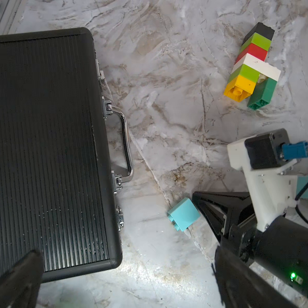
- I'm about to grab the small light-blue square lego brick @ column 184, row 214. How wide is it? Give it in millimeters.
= 42
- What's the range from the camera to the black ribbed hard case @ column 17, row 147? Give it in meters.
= 0.212
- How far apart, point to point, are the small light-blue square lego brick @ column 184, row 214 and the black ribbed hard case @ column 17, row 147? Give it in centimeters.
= 24.7
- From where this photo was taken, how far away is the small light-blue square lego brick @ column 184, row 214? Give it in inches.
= 10.7
